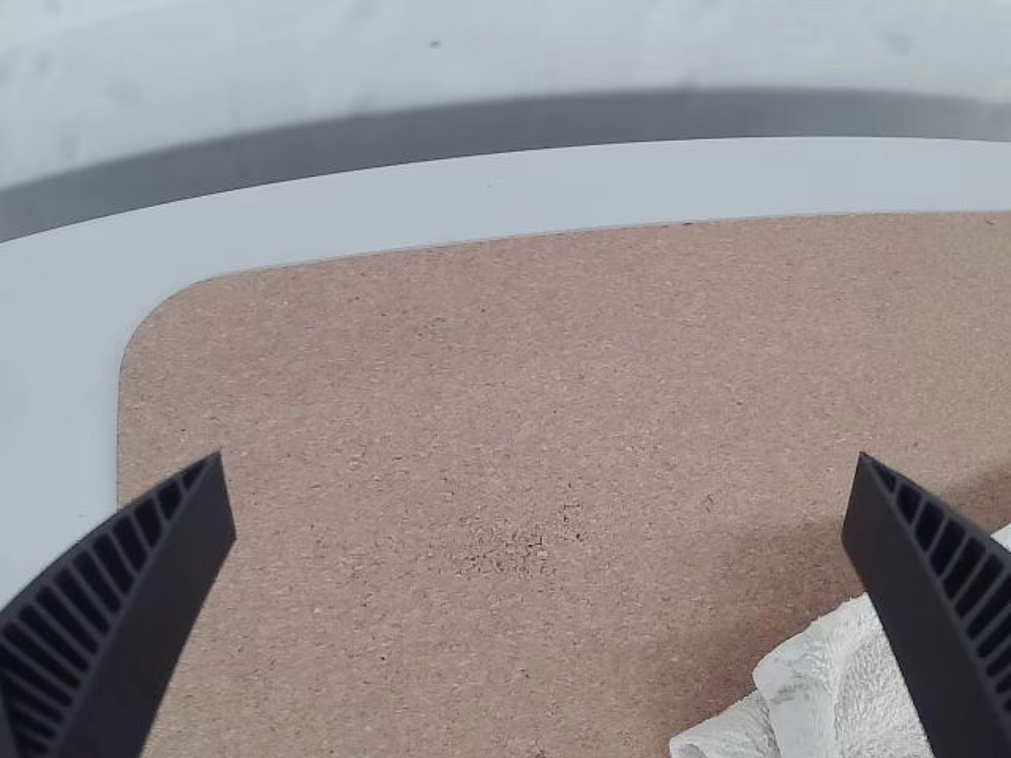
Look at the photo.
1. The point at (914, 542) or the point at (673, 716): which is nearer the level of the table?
The point at (673, 716)
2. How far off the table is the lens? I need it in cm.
Approximately 25.0 cm
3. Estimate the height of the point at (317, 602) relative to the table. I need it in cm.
Approximately 0.0 cm
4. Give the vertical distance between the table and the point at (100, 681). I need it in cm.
Approximately 16.2 cm
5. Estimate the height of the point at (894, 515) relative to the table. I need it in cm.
Approximately 15.1 cm
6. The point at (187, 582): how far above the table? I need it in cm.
Approximately 14.0 cm
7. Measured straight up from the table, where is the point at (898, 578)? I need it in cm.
Approximately 14.8 cm
